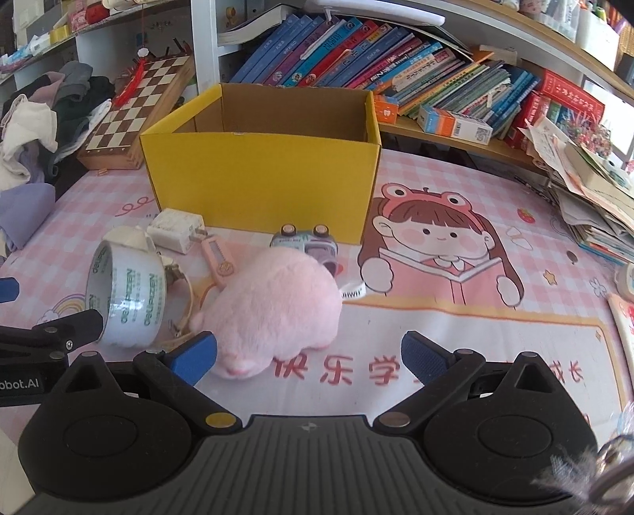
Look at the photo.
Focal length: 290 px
lens-to-plush pig distance - 0.178 meters
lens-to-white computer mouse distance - White computer mouse not visible
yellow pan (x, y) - No yellow pan in this image
viewer distance to the yellow box at (x=262, y=186) - 0.276 meters
